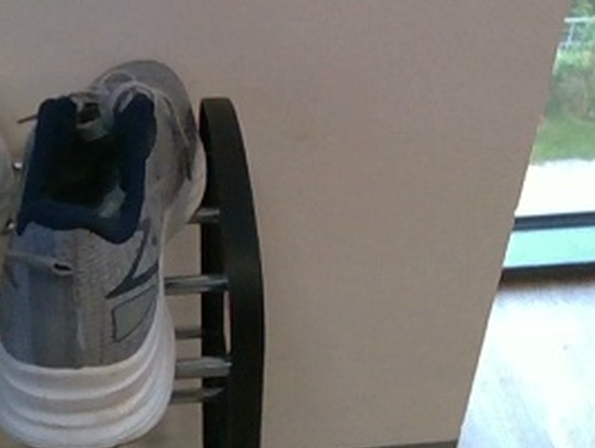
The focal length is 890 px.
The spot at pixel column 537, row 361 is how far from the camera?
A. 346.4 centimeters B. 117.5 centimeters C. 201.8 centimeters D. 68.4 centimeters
B. 117.5 centimeters

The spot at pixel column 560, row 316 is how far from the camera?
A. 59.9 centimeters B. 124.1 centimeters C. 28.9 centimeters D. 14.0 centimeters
B. 124.1 centimeters

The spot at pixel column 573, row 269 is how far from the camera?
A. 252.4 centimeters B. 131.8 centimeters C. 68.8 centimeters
B. 131.8 centimeters

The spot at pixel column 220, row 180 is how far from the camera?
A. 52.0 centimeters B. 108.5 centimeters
A. 52.0 centimeters

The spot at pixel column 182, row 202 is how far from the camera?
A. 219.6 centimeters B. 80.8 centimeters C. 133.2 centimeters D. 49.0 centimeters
D. 49.0 centimeters

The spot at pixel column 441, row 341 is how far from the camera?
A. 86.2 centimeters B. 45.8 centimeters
A. 86.2 centimeters

